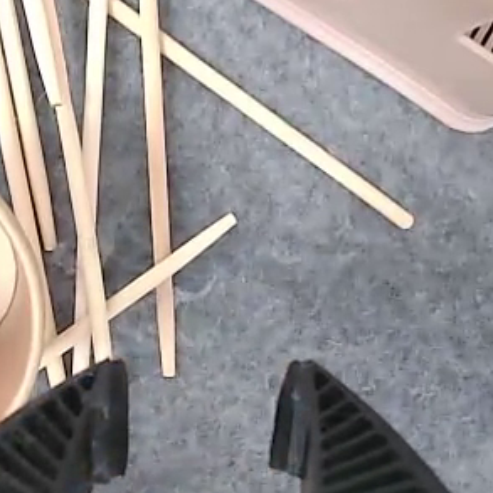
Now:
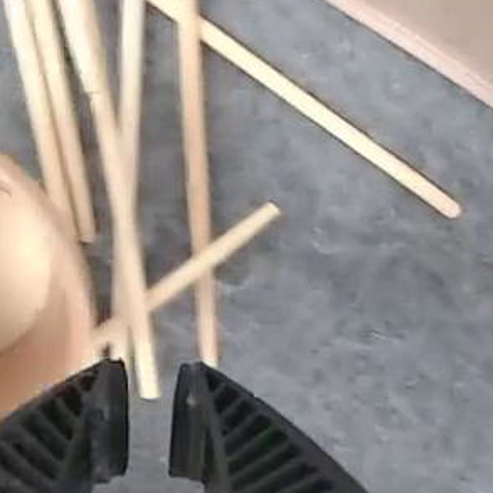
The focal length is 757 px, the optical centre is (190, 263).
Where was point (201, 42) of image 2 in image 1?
[163, 57]
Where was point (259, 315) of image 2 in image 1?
[221, 322]
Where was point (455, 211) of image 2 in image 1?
[409, 222]
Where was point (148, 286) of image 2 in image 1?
[110, 293]
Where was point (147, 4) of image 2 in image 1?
[111, 19]
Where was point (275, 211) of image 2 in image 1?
[235, 221]
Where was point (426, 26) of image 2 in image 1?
[380, 45]
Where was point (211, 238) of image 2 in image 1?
[172, 247]
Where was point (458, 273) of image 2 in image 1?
[412, 282]
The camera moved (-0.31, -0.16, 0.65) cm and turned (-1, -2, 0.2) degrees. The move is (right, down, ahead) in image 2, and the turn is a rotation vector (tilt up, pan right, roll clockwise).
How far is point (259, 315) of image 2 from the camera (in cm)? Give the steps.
Match in image 1: (221, 322)
Lens distortion: small
Without the rotation = (221, 322) rotated by (1, 2, -0.2) degrees = (248, 309)
Shift in x = 248 - 259 = -11 px
Pixels from centre = 248 - 190 = 58 px
Depth = (focal length * move right - pixels from centre * move ahead) / shift = (757 * (-0.31) - 58 * 0.65) / (-11) = (-234.67 - 37.7) / (-11) = -272.37 / (-11) = 24.8 cm
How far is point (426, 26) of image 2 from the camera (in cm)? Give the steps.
Match in image 1: (380, 45)
Lens distortion: small
Without the rotation = (380, 45) rotated by (1, 2, -0.2) degrees = (409, 28)
Shift in x = 409 - 426 = -17 px
Pixels from centre = 409 - 190 = 219 px
Depth = (focal length * move right - pixels from centre * move ahead) / shift = (757 * (-0.31) - 219 * 0.65) / (-17) = (-234.67 - 142.35) / (-17) = -377.02 / (-17) = 22.2 cm
